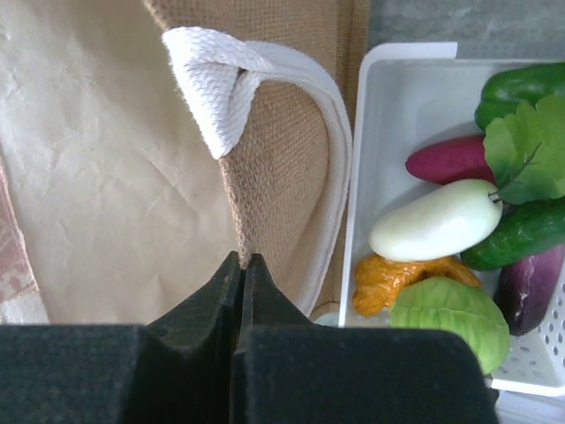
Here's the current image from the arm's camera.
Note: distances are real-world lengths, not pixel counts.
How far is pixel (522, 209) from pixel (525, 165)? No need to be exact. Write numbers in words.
Seven centimetres.
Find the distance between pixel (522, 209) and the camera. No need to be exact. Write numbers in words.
Thirty-three centimetres.
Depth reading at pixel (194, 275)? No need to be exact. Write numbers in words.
Thirty-three centimetres.
